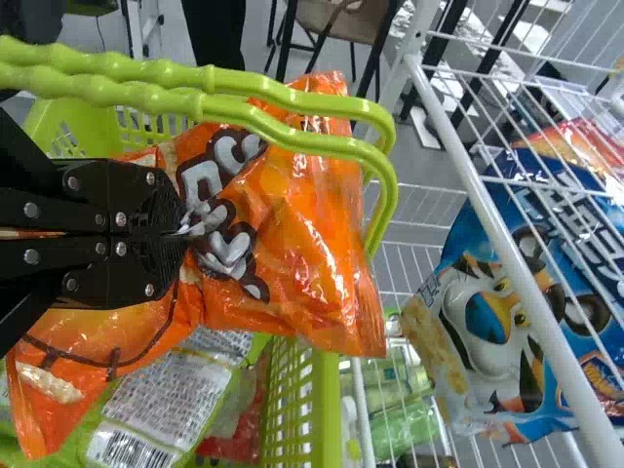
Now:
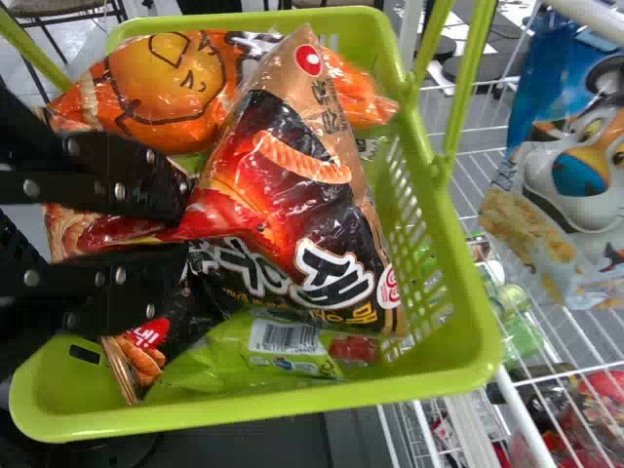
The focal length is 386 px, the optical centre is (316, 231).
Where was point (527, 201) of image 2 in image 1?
[441, 324]
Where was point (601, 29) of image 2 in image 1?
[501, 256]
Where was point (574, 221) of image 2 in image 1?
[473, 360]
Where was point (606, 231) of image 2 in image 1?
[496, 380]
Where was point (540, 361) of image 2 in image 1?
[429, 450]
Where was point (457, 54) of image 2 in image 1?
[442, 108]
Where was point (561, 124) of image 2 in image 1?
[483, 266]
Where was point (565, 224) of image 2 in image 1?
[466, 359]
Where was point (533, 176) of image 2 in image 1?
[451, 304]
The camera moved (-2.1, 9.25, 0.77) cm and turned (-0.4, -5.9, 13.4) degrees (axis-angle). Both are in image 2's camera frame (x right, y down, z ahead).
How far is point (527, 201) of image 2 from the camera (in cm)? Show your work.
Match in image 1: (441, 324)
Lens distortion: small
With the camera's turn undone = (441, 324) rotated by (0.4, 5.9, -13.4) degrees = (505, 288)
Disparity in y = 288 − 201 = 87 px
Pixels from centre = 288 − 231 = 57 px
Depth = (focal length × move down − pixels from centre × move ahead) ÷ disparity = (386 × 9.25 − 57 × 0.77) ÷ 87 = (3570.5 − 43.89) ÷ 87 = 3526.61 ÷ 87 = 40.5 cm
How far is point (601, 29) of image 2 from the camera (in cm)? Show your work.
Match in image 1: (501, 256)
Lens distortion: small
With the camera's turn undone = (501, 256) rotated by (0.4, 5.9, -13.4) degrees = (553, 204)
Disparity in y = 204 − 29 = 175 px
Pixels from centre = 204 − 231 = -27 px
Depth = (focal length × move down − pixels from centre × move ahead) ÷ disparity = (386 × 9.25 − (-27) × 0.77) ÷ 175 = (3570.5 − (-20.79)) ÷ 175 = 3591.29 ÷ 175 = 20.5 cm
